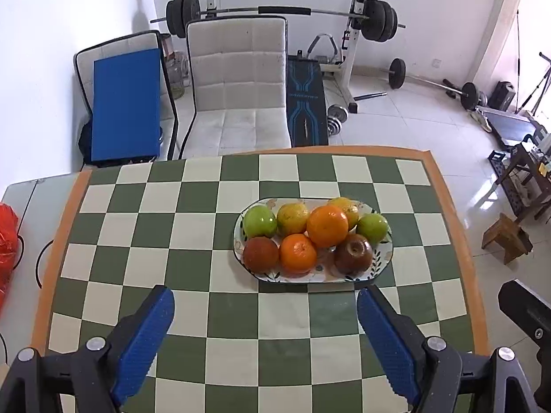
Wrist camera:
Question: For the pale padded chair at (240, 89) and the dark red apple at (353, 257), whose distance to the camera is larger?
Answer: The pale padded chair.

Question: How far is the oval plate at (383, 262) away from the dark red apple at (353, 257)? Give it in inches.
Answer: 3 in.

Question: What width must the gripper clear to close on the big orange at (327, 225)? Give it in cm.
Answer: 6 cm.

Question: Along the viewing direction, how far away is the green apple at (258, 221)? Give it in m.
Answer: 0.42 m.

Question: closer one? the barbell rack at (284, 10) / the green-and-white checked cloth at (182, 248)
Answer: The green-and-white checked cloth.

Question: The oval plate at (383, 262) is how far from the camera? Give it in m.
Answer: 0.42 m.

